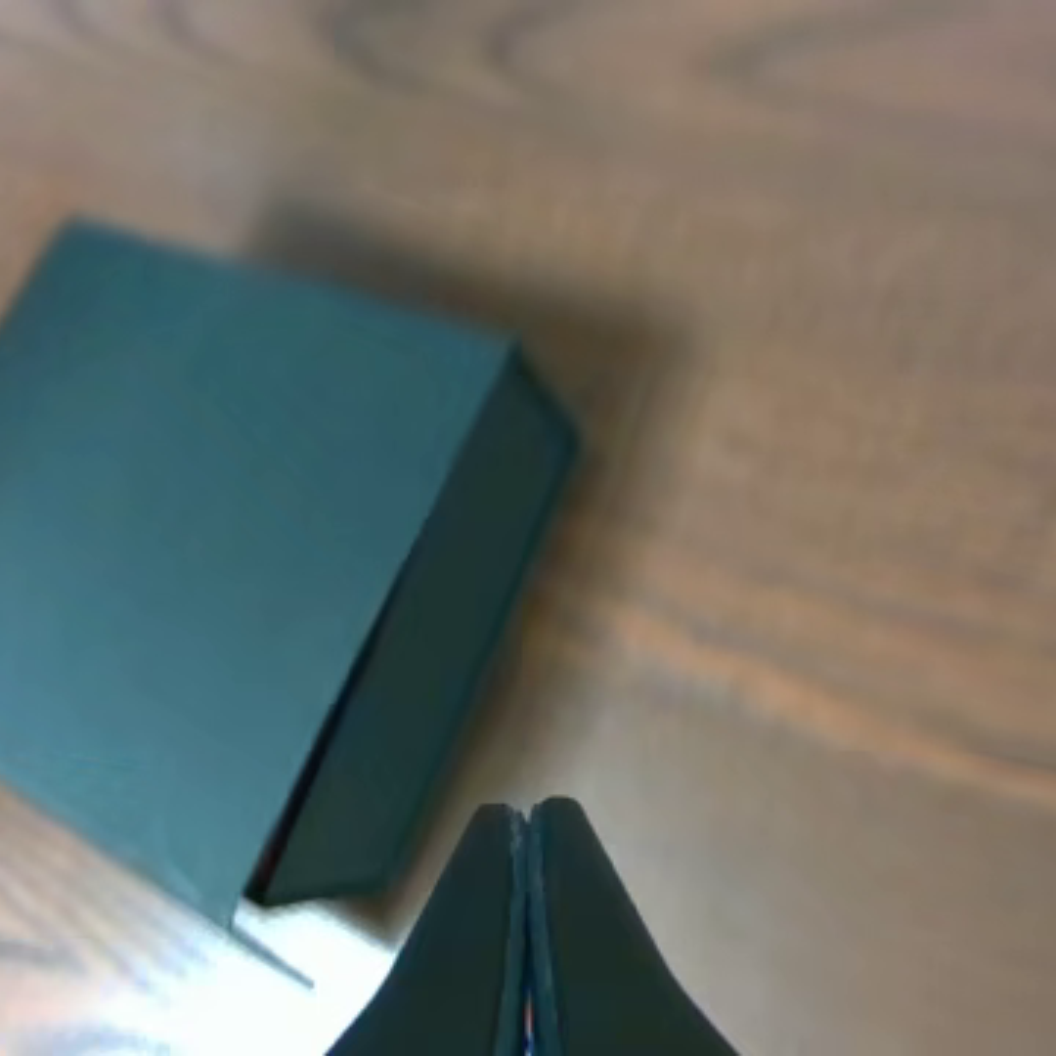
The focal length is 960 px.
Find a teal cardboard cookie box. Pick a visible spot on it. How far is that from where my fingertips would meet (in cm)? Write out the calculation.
Where the fingertips would meet: at (511, 873), depth ≈ 9.5 cm
Teal cardboard cookie box: at (174, 596), depth ≈ 29.0 cm
Forward = object depth − fingertip depth = 29.0 − 9.5 = 19.5 cm
Right of the fingertips ≈ -10.3 cm
Down from the fingertips ≈ -1.2 cm
Straight-line distance = √(forward² + right² + down²) = √(19.5² + (-10.3)² + (-1.2)²) = 22.1 cm
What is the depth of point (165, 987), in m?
0.36
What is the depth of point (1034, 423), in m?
0.31
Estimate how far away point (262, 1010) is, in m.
0.34
